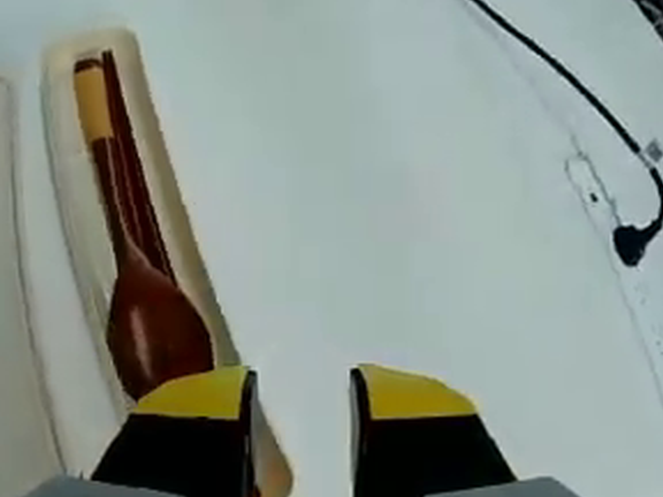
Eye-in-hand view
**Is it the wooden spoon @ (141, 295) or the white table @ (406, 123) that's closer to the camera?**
the wooden spoon

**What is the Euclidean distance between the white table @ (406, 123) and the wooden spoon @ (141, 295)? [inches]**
about 8.2 inches

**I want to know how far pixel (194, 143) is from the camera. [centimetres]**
about 24.0 centimetres

